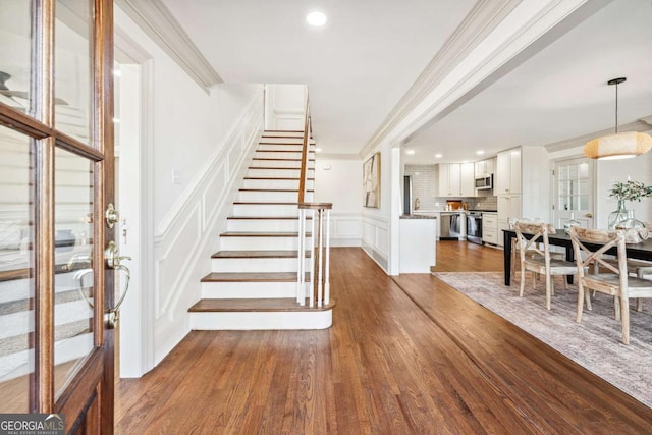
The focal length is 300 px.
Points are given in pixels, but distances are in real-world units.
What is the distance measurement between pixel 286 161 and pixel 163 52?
110 inches

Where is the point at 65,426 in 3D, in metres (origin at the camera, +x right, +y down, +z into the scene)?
(-0.48, 0.39, 0.55)

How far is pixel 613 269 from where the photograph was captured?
7.73 feet

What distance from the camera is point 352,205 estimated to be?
24.0 feet

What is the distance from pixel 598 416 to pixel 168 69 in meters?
3.36

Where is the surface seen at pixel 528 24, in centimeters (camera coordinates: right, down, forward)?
(111, -106, 163)

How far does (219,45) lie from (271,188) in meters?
2.02

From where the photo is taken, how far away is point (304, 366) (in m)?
1.97

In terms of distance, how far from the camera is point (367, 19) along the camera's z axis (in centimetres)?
206

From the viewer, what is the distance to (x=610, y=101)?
3783 millimetres

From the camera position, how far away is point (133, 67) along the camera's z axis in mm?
1858

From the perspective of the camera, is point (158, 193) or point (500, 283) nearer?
point (158, 193)

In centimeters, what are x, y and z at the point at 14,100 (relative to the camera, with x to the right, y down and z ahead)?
(-52, -20, 50)

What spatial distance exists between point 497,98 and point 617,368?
121 inches

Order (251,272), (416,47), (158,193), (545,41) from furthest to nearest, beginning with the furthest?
(251,272) → (416,47) → (158,193) → (545,41)

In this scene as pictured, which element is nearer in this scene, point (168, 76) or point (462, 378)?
point (462, 378)

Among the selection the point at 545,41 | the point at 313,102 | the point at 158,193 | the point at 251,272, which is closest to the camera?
the point at 545,41

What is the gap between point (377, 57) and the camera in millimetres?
2596

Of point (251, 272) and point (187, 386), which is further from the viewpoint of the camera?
point (251, 272)

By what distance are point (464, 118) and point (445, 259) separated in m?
2.73

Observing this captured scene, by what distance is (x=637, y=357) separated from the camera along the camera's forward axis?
205 cm

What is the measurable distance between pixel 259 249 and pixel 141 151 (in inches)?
66.1

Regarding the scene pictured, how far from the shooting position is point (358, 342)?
2314mm
